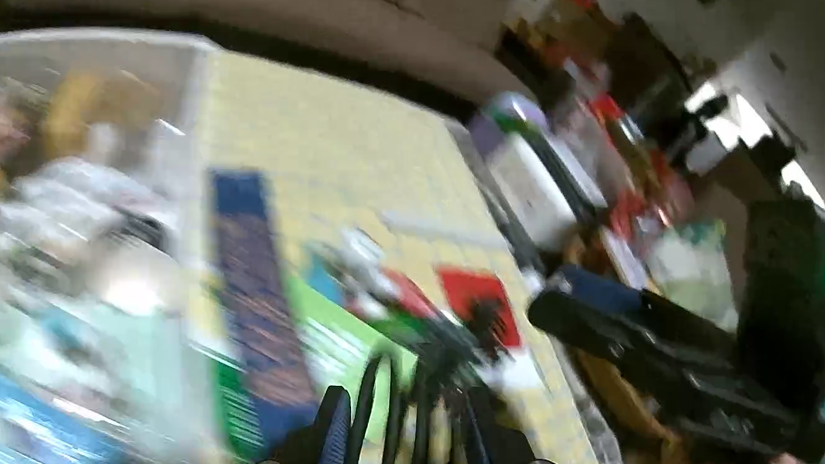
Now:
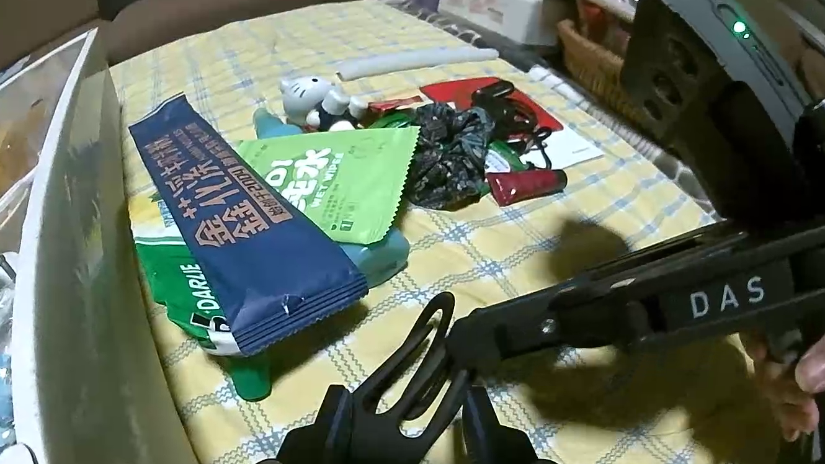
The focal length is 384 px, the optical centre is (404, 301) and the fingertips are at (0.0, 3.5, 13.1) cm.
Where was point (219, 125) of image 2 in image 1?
[280, 227]
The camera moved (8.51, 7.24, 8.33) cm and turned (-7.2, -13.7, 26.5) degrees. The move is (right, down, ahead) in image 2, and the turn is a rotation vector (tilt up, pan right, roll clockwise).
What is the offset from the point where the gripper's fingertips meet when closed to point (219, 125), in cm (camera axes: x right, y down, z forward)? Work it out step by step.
Match in image 1: (280, 227)
Lens distortion: too large to triangulate
Depth by eye: about 25.8 cm
Right of the camera: about -14.8 cm
Down from the camera: about -14.1 cm
From the fingertips = (right, down, depth) - fingertips = (-14.8, -14.1, 25.8) - (0.0, 3.5, 13.1) = (-14.8, -17.6, 12.7) cm
If I closed now, would that point be between the fingertips? no
